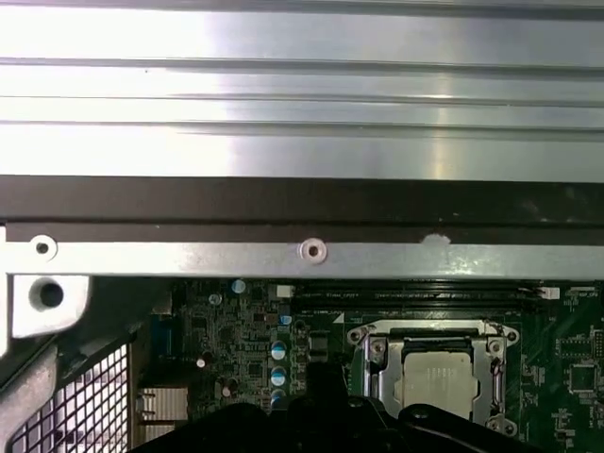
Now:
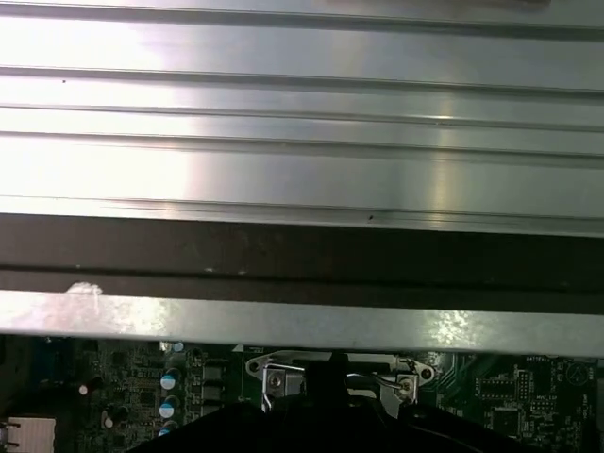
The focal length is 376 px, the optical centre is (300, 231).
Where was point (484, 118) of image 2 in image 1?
[555, 98]
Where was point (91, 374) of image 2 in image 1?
[201, 349]
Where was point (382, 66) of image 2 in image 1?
[458, 50]
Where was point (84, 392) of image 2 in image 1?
[202, 365]
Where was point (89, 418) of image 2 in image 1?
[201, 390]
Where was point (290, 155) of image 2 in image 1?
[372, 137]
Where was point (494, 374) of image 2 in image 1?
[572, 334]
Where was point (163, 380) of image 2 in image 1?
[274, 352]
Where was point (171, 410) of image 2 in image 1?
[282, 378]
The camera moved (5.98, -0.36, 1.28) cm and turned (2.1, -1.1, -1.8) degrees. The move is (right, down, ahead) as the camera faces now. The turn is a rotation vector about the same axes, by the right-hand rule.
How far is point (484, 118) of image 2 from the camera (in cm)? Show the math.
In image 1: (555, 98)
Lens distortion: small
With the camera's turn undone = (555, 98) rotated by (-2.1, 1.1, 1.8) degrees = (566, 120)
Disparity in x = 566 − 484 = 82 px
Pixels from centre = 566 − 300 = 266 px
Depth = (focal length × move right − pixels from centre × move ahead) / disparity = (376 × 5.98 − 266 × 1.28) / 82 = (2248.48 − 340.48) / 82 = 1908 / 82 = 23.3 cm
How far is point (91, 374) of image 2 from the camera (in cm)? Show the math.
In image 1: (201, 349)
Lens distortion: small
With the camera's turn undone = (201, 349) rotated by (-2.1, 1.1, 1.8) degrees = (204, 361)
Disparity in x = 204 − 91 = 113 px
Pixels from centre = 204 − 300 = -96 px
Depth = (focal length × move right − pixels from centre × move ahead) / disparity = (376 × 5.98 − (-96) × 1.28) / 113 = (2248.48 − (-122.88)) / 113 = 2371.36 / 113 = 21.0 cm
